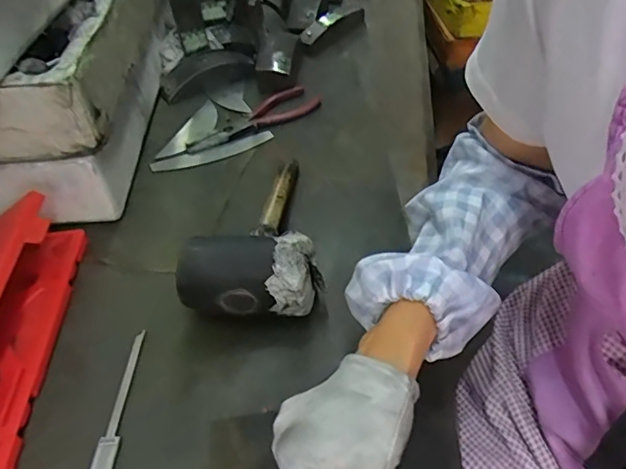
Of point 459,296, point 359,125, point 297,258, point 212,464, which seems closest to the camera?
point 459,296

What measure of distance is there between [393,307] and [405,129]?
1.424 feet

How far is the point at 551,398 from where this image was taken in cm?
42.2

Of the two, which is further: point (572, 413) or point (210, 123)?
point (210, 123)

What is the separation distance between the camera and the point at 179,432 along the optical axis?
41.1cm

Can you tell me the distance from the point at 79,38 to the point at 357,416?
44.4 centimetres

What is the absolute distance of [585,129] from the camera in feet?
0.885

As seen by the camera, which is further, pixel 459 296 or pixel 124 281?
pixel 124 281

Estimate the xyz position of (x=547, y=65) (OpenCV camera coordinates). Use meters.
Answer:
(0.132, -0.096, 0.281)

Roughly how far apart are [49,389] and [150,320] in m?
0.095

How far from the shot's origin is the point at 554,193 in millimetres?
400

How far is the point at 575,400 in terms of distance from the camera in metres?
0.406

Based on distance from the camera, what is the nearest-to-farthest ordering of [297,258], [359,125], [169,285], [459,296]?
[459,296] < [297,258] < [169,285] < [359,125]

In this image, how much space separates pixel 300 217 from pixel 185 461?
0.910 ft

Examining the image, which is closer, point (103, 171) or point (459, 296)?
point (459, 296)

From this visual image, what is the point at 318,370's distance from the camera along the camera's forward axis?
43.5 centimetres

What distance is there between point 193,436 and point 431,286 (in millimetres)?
224

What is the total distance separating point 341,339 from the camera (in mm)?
450

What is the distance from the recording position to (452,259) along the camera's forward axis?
0.342 metres

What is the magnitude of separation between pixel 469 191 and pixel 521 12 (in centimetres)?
13.4

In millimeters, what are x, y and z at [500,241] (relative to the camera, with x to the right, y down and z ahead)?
(144, 6, 386)

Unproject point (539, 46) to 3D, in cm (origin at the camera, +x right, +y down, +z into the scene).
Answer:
(12.8, -10.6, 28.1)

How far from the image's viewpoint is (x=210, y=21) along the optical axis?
0.856 metres
